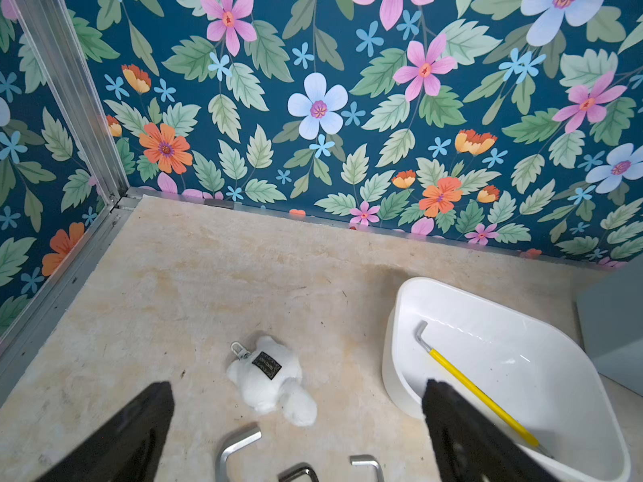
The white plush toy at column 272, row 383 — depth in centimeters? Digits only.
27.8
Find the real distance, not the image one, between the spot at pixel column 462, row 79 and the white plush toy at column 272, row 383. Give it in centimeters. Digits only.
43.3
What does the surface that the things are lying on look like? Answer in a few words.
Beige, stone-like, with faint mottling
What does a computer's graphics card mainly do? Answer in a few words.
Renders images for display
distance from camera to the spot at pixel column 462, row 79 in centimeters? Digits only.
37.9
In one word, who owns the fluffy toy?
Unknown
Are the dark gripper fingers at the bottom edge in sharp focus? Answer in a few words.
No, they're blurry
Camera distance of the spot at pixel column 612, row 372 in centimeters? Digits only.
41.3
